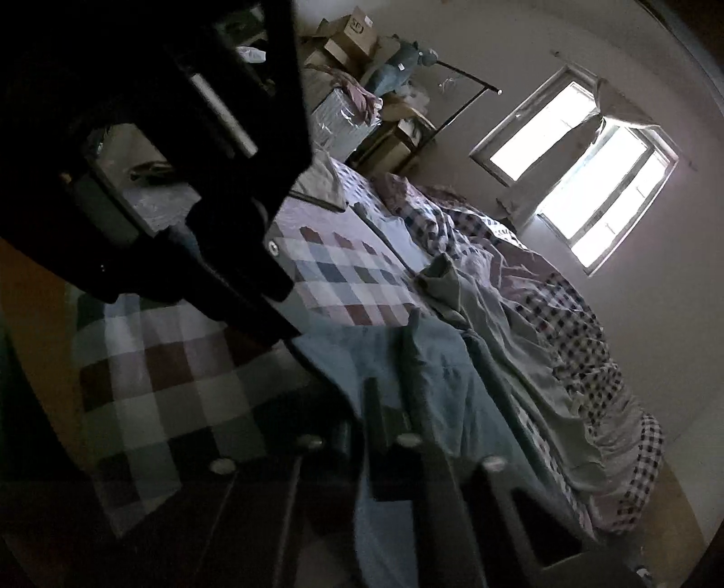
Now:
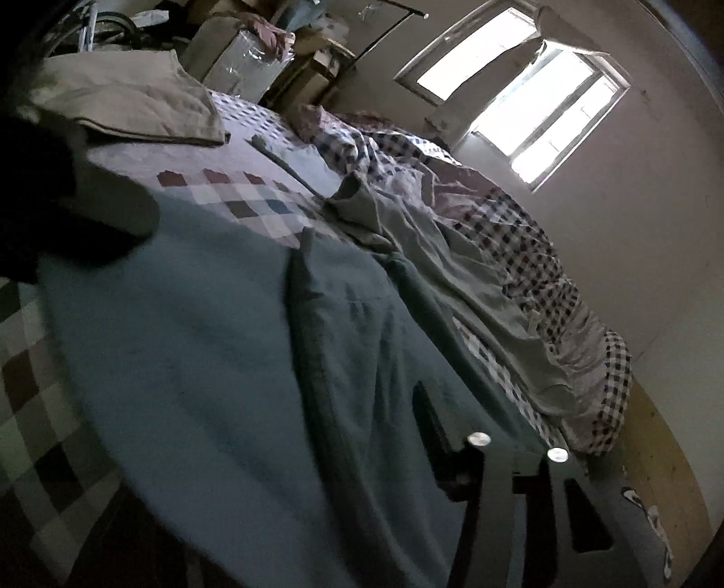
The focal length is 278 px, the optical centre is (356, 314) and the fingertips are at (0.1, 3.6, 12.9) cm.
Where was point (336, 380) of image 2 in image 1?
[436, 420]
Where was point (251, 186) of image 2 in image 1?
[368, 255]
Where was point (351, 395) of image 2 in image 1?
[446, 431]
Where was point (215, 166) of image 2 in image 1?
[341, 231]
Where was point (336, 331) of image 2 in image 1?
[435, 387]
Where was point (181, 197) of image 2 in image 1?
[322, 255]
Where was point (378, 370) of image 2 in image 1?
[464, 417]
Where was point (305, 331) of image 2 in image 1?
[413, 385]
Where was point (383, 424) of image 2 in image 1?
[466, 455]
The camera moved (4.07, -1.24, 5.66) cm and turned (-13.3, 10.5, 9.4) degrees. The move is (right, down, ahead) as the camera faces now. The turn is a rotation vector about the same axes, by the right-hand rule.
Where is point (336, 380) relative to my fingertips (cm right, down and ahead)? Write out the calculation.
Match in image 1: (436, 420)
Lens distortion: too large to triangulate
Estimated depth ~ 13.3 cm
Right of the camera = (x - centre x) * depth / focal length = (336 - 356) * 13.3 / 278 = -1.0 cm
Down from the camera = (y - centre y) * depth / focal length = (380 - 314) * 13.3 / 278 = 3.2 cm
From the fingertips = (right, down, depth) - fingertips = (-1.0, 3.2, 13.3) - (0.1, 3.6, 12.9) = (-1.1, -0.4, 0.4) cm
Between the fingers? yes
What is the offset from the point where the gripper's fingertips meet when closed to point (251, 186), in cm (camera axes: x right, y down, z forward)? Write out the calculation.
Match in image 1: (368, 255)
Lens distortion: too large to triangulate
Estimated depth ~ 22.8 cm
Right of the camera ~ -9.9 cm
Down from the camera ~ -12.0 cm
From the fingertips = (right, down, depth) - fingertips = (-9.9, -12.0, 22.8) - (0.1, 3.6, 12.9) = (-10.0, -15.6, 9.9) cm
Between the fingers? no
